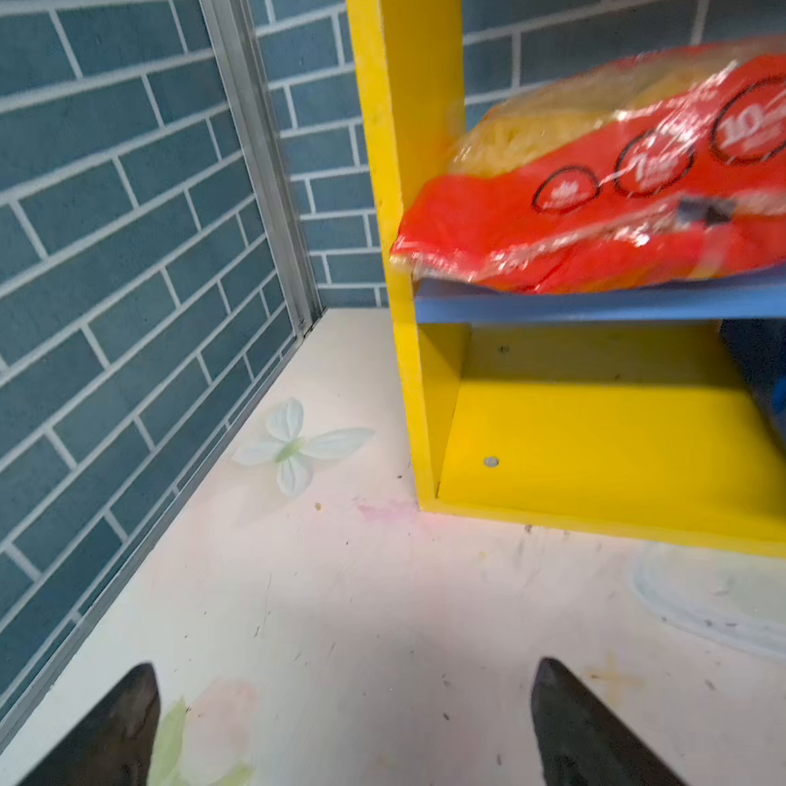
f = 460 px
For the next grasp on the orange macaroni bag near <710, 160>, shift left or shift right?
Right.
From where this photo was taken, how far away is the orange macaroni bag near <710, 160> (centimeters)? Round it. Spell it out.
Fourteen centimetres.
